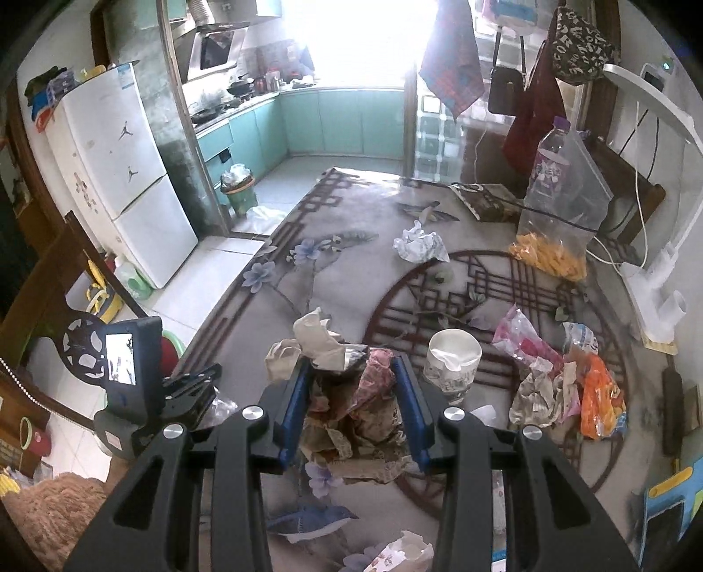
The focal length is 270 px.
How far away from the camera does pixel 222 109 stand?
1.57m

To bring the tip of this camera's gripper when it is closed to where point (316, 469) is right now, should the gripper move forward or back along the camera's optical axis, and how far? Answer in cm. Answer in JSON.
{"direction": "forward", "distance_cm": 11.2}

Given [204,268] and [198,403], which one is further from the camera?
[204,268]

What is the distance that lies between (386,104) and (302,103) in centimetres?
83.9

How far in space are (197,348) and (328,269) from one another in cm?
23.6

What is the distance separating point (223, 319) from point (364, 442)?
0.33 m

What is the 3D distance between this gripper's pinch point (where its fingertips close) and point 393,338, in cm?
21.6

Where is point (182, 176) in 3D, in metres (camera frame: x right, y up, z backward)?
(-1.176, 0.827, -1.457)

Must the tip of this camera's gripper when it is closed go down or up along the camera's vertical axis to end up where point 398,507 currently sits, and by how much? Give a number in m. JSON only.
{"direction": "down", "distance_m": 0.177}

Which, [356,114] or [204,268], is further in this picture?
[356,114]

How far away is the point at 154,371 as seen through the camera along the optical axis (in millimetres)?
171

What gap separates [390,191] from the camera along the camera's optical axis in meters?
0.57

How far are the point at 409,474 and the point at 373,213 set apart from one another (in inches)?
17.56

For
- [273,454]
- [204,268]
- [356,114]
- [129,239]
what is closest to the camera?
[273,454]

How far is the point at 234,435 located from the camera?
0.07m

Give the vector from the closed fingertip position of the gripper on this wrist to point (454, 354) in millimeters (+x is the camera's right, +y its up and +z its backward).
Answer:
(94, -18, -106)

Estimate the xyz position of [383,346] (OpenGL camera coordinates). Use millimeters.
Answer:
(39, -62, -332)

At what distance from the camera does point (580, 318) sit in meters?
0.33

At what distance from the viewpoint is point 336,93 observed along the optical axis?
198.4 cm

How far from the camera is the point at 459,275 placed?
1.307 feet

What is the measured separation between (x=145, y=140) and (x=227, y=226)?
35.33 inches

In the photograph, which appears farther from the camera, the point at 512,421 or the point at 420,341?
the point at 420,341

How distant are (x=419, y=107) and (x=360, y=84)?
1.60 meters

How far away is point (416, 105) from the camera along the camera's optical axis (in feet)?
2.71

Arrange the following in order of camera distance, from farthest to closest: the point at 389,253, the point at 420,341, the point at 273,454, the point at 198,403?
the point at 389,253 > the point at 420,341 > the point at 198,403 > the point at 273,454

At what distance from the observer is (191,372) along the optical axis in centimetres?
31.8

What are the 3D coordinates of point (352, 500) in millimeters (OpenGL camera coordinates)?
(0, -208, -218)
